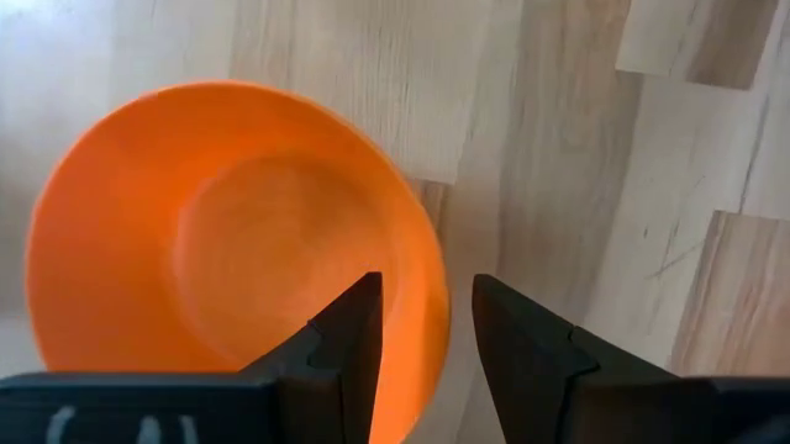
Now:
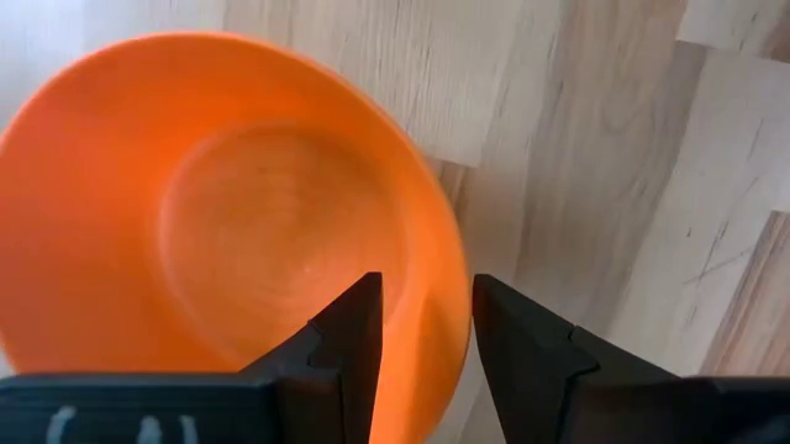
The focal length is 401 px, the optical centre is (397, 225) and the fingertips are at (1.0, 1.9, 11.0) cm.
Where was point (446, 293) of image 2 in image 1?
[432, 297]
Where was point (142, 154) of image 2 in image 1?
[161, 188]
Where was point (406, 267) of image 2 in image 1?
[396, 275]
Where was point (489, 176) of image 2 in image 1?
[466, 192]
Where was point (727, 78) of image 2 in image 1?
[662, 99]
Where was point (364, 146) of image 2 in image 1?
[355, 170]
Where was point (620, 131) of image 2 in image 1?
[577, 147]
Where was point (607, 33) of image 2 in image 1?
[558, 66]
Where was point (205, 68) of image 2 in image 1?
[218, 112]
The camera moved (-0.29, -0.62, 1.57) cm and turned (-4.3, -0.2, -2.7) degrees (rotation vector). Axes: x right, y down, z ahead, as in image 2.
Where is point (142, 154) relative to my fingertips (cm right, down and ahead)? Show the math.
Match in image 1: (161, 188)
Lens distortion: small
Without the rotation = (161, 188) rotated by (4.3, 0.2, 2.7) degrees = (163, 146)
Parallax in x = 163 − 142 = 21 px
Pixels from centre = 163 − 397 = -234 px
Depth = (focal length × move right − pixels from centre × move ahead) / parallax = (401 × (-0.29) − (-234) × 1.57) / 21 = (-116.29 − (-367.38)) / 21 = 251.09 / 21 = 12.0 cm
Right of the camera = (x − centre x) × depth / focal length = (142 − 397) × 12.0 / 401 = -7.6 cm
Down from the camera = (y − centre y) × depth / focal length = (154 − 225) × 12.0 / 401 = -2.1 cm
Offset = (right, down, depth) − fingertips = (-7.6, -2.1, 12.0) − (1.0, 1.9, 11.0) = (-8.6, -4.0, 1.0) cm
Would closing now pinch that exact spot? no
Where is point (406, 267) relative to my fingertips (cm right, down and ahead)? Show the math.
Match in image 1: (396, 275)
Lens distortion: small
Without the rotation = (396, 275) rotated by (4.3, 0.2, 2.7) degrees = (396, 245)
Parallax in y = 245 − 267 = -22 px
Pixels from centre = 245 − 225 = 20 px
Depth = (focal length × move down − pixels from centre × move ahead) / parallax = (401 × (-0.62) − 20 × 1.57) / (-22) = (-248.62 − 31.4) / (-22) = -280.02 / (-22) = 12.7 cm
Right of the camera = (x − centre x) × depth / focal length = (406 − 397) × 12.7 / 401 = 0.3 cm
Down from the camera = (y − centre y) × depth / focal length = (267 − 225) × 12.7 / 401 = 1.3 cm
Offset = (right, down, depth) − fingertips = (0.3, 1.3, 12.7) − (1.0, 1.9, 11.0) = (-0.7, -0.6, 1.7) cm
Would closing now pinch that exact spot? no
